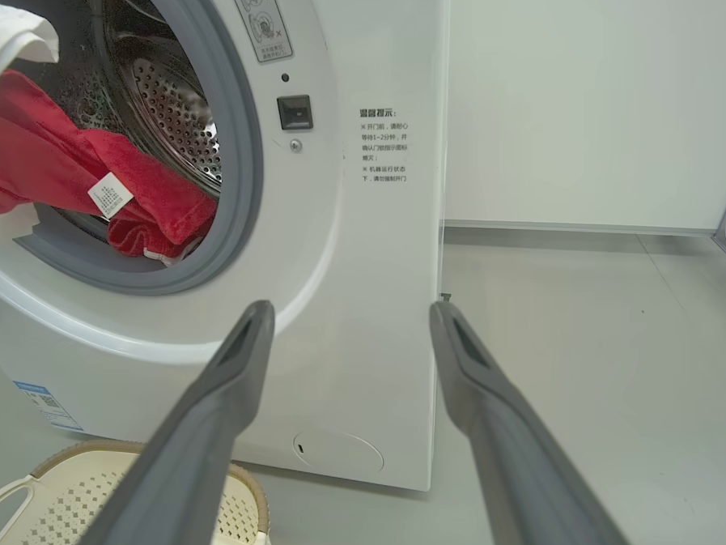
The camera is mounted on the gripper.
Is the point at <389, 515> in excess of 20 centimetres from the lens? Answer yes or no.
yes
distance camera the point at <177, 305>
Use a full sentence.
The point at <177, 305> is at a depth of 37.6 centimetres.
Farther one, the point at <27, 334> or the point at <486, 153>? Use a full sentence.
Between the point at <27, 334> and the point at <486, 153>, the greater distance from the camera belongs to the point at <486, 153>.
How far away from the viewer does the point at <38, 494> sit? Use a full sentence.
The estimated depth of the point at <38, 494> from the camera is 36.7 centimetres.
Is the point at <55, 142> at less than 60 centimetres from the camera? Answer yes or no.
yes
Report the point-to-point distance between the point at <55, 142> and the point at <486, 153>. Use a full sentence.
The distance of the point at <55, 142> from the point at <486, 153> is about 73.2 centimetres.
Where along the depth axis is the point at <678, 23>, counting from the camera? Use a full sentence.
From the look of it, the point at <678, 23> is 66.4 centimetres from the camera.
